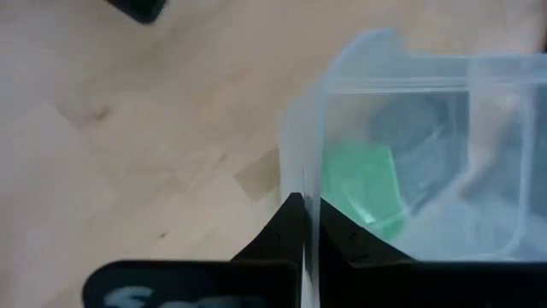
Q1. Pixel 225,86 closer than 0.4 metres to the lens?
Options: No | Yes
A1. Yes

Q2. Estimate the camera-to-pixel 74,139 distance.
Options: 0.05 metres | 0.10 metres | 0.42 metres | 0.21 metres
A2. 0.21 metres

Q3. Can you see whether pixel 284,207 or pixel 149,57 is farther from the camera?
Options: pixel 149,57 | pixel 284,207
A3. pixel 149,57

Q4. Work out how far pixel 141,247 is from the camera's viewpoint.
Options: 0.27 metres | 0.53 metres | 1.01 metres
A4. 0.27 metres

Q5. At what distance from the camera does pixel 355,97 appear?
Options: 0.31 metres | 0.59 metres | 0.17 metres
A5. 0.31 metres

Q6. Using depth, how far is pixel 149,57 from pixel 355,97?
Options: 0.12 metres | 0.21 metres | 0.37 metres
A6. 0.21 metres

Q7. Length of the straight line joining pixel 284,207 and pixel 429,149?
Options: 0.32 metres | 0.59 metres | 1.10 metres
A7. 0.32 metres

